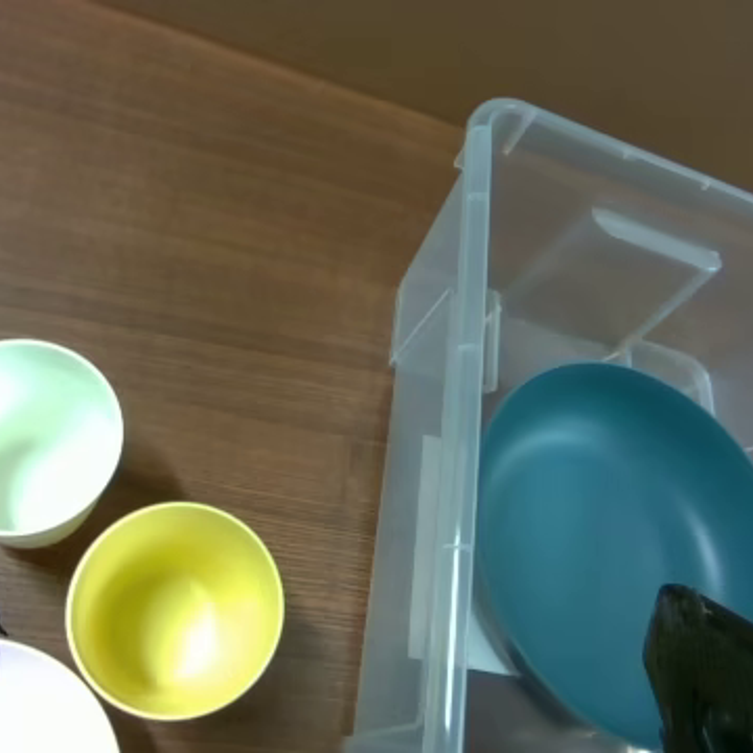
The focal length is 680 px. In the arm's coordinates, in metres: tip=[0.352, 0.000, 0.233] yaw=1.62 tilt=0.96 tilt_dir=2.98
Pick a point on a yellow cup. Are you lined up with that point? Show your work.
Yellow cup: pixel (172, 620)
Where the gripper would land if lowered straight down: (170, 685)
Gap right in the picture ≈ -0.002 m
Gap up in the picture ≈ 0.028 m
Picture right, in the arm's axes = (cos(yaw), sin(yaw)) = (cos(1.62), sin(1.62)) = (-0.049, 0.999)
Picture up, in the arm's axes = (-sin(yaw), cos(yaw)) = (-0.999, -0.049)
Move = gap right * picture right + gap up * picture up = -0.002 * (-0.049, 0.999) + 0.028 * (-0.999, -0.049) = (-0.028, -0.003) m
Target = tip + move = (0.352, 0.000) + (-0.028, -0.003) = (0.324, -0.003) m
Length of the move = sqrt((-0.028)^2 + (-0.003)^2) = 0.028 m
Lined up (within 0.02 m)? 0.028 >= 0.02, so no
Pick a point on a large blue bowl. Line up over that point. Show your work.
Large blue bowl: pixel (628, 509)
Where the gripper would land if lowered straight down: (170, 685)
Gap right in the picture ≈ 0.249 m
Gap up in the picture ≈ 0.100 m
Picture right, in the arm's axes = (cos(yaw), sin(yaw)) = (cos(1.62), sin(1.62)) = (-0.049, 0.999)
Picture up, in the arm's axes = (-sin(yaw), cos(yaw)) = (-0.999, -0.049)
Move = gap right * picture right + gap up * picture up = 0.249 * (-0.049, 0.999) + 0.100 * (-0.999, -0.049) = (-0.112, 0.244) m
Target = tip + move = (0.352, 0.000) + (-0.112, 0.244) = (0.240, 0.244) m
Length of the move = sqrt((-0.112)^2 + 0.244^2) = 0.268 m
Lined up to begin with (within 0.02 m)? 0.268 >= 0.02, so no
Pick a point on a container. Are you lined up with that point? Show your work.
Container: pixel (601, 258)
Where the gripper would land if lowered straight down: (170, 685)
Gap right in the picture ≈ 0.219 m
Gap up in the picture ≈ 0.235 m
Picture right, in the arm's axes = (cos(yaw), sin(yaw)) = (cos(1.62), sin(1.62)) = (-0.049, 0.999)
Picture up, in the arm's axes = (-sin(yaw), cos(yaw)) = (-0.999, -0.049)
Move = gap right * picture right + gap up * picture up = 0.219 * (-0.049, 0.999) + 0.235 * (-0.999, -0.049) = (-0.245, 0.207) m
Target = tip + move = (0.352, 0.000) + (-0.245, 0.207) = (0.107, 0.207) m
Length of the move = sqrt((-0.245)^2 + 0.207^2) = 0.321 m
Lined up (within 0.02 m)? 0.321 >= 0.02, so no
